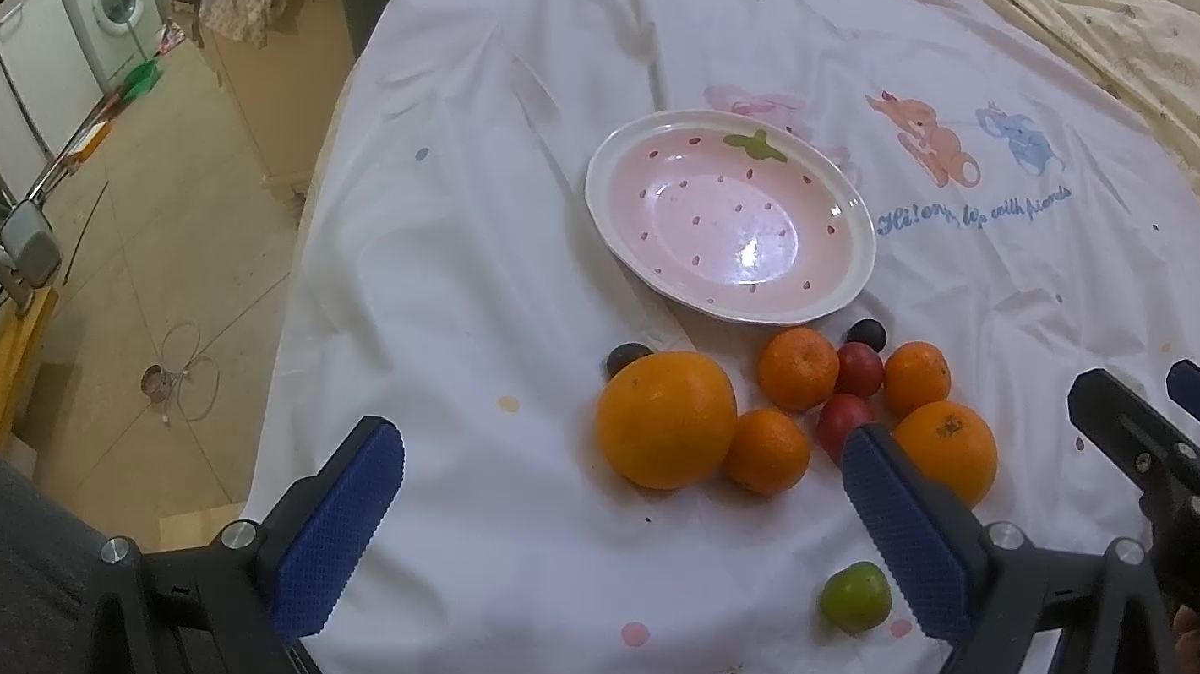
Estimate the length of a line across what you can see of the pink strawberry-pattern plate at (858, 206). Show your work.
Real span ~ 19.7 cm
Edge pixels: (585, 174), (874, 262)
Span in pixels = sqrt((874 - 585)**2 + (262 - 174)**2) = 302 px
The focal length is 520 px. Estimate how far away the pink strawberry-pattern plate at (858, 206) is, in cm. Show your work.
Distance from the camera = focal length * real span / span in pixels = 520 * 19.7 / 302 = 33.9 cm
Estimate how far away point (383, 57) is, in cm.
39.6
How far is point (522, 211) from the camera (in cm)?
31.6
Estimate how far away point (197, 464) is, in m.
0.63
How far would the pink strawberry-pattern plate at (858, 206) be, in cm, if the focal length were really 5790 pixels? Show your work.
Distance from the camera = focal length * real span / span in pixels = 5790 * 19.7 / 302 = 377.7 cm
